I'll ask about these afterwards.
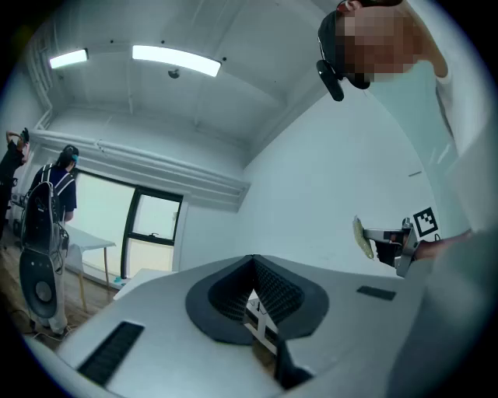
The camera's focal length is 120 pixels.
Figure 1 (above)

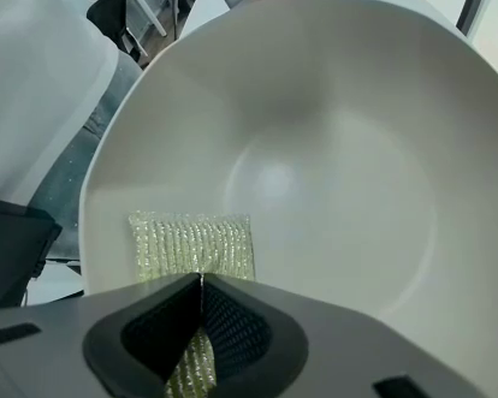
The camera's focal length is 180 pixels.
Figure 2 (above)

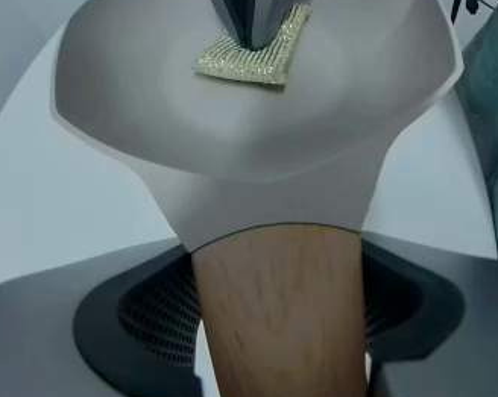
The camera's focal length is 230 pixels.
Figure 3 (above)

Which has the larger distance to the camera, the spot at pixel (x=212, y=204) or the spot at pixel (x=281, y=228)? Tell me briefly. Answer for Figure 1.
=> Looks like the spot at pixel (x=212, y=204).
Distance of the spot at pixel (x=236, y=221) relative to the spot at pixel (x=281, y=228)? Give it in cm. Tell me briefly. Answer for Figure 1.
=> Best guess: 120cm.
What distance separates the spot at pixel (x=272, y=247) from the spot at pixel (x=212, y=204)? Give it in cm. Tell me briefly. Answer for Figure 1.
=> Around 133cm, point to point.
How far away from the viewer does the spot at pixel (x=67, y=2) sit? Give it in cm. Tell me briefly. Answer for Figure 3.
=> Somewhere near 56cm.
